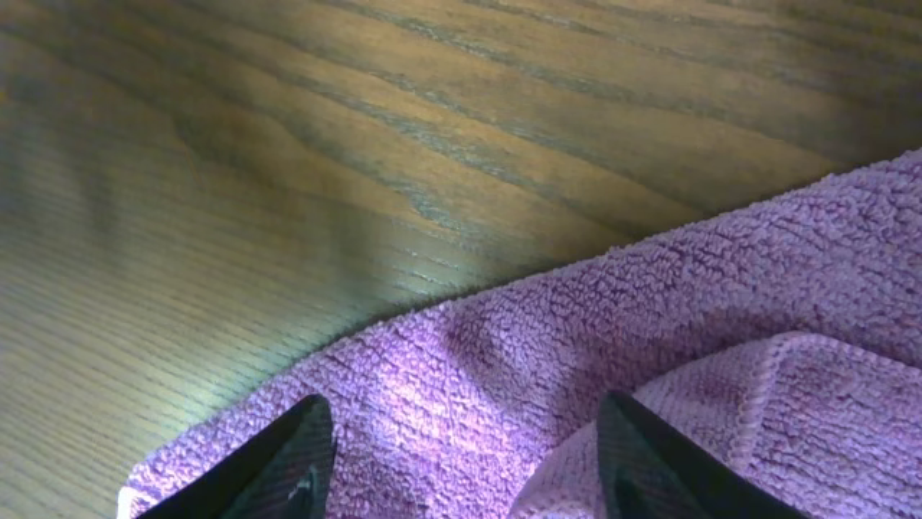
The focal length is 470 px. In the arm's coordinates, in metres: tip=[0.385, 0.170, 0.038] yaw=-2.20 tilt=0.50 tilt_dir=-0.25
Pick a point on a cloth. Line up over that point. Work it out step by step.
Cloth: pixel (466, 387)
Going straight down, the gripper lands at: (482, 387)
Error right in the picture ≈ -0.004 m
Error up in the picture ≈ -0.001 m
Picture right, in the arm's axes = (cos(yaw), sin(yaw)) = (cos(-2.20), sin(-2.20)) = (-0.589, -0.808)
Picture up, in the arm's axes = (-sin(yaw), cos(yaw)) = (0.808, -0.589)
Move = error right · picture right + error up · picture up = -0.004 · (-0.589, -0.808) + (-0.001) · (0.808, -0.589) = (0.002, 0.004) m
New position = tip + move = (0.385, 0.170) + (0.002, 0.004) = (0.387, 0.174) m
Distance to move = √(0.002² + 0.004²) = 0.004 m
Lined up already (within 0.02 m)? 0.004 < 0.02, so yes
